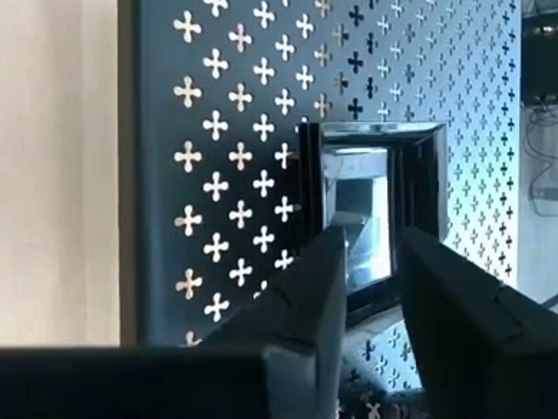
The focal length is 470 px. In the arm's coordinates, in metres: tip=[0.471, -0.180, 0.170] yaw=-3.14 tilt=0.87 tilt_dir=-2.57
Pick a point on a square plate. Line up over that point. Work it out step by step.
Square plate: at (370, 217)
Spot straight below the gripper: (275, 234)
Gap right in the image ≈ 0.035 m
Gap up in the image ≈ 0.004 m
Image right, in the arm's axes = (cos(yaw), sin(yaw)) = (cos(-3.14), sin(-3.14)) = (-1.000, -0.002)
Image up, in the arm's axes = (-sin(yaw), cos(yaw)) = (0.002, -1.000)
Move = gap right * image right + gap up * image up = 0.035 * (-1.000, -0.002) + 0.004 * (0.002, -1.000) = (-0.035, -0.004) m
New position = tip + move = (0.471, -0.180) + (-0.035, -0.004) = (0.436, -0.184) m
Distance to move = sqrt((-0.035)^2 + (-0.004)^2) = 0.035 m
Lined up before moving (within 0.02 m)? 0.035 >= 0.02, so no
